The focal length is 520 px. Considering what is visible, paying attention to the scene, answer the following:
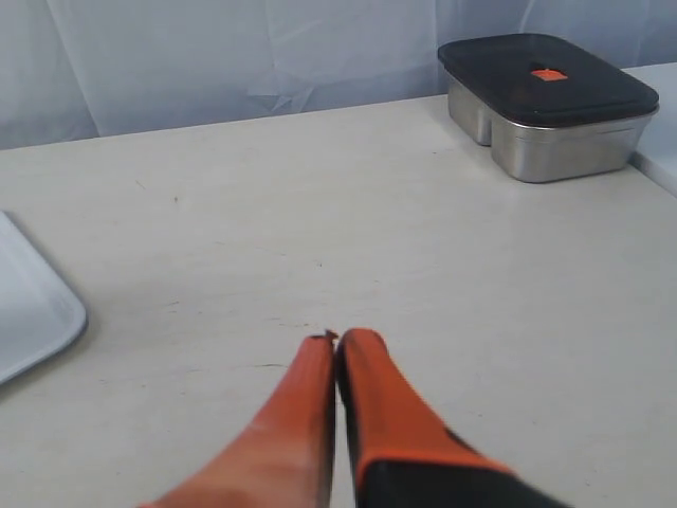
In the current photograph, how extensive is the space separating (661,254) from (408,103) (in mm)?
363

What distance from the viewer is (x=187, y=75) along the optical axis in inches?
26.50

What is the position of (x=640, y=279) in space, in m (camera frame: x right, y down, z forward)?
(0.218, 0.034, 0.378)

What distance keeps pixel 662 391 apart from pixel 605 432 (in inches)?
1.93

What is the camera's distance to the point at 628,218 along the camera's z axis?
17.31 inches

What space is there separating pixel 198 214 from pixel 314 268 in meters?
0.143

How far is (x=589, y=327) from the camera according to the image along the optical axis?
34.5 cm

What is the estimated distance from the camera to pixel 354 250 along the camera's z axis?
0.428 meters

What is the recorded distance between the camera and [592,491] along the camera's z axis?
25.9cm

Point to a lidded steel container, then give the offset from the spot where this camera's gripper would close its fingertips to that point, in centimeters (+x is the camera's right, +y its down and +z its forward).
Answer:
(550,107), offset (18.6, -14.3, 34.1)

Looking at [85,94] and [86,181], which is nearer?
[86,181]

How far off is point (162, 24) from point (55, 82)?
0.506 feet

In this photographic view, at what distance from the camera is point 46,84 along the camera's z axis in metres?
0.654

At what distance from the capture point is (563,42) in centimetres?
60.2

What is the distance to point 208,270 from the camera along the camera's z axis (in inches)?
16.49

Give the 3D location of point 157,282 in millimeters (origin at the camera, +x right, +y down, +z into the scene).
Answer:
(-142, 39, 412)

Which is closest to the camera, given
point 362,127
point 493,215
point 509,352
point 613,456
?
point 613,456

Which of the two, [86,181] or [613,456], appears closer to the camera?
[613,456]
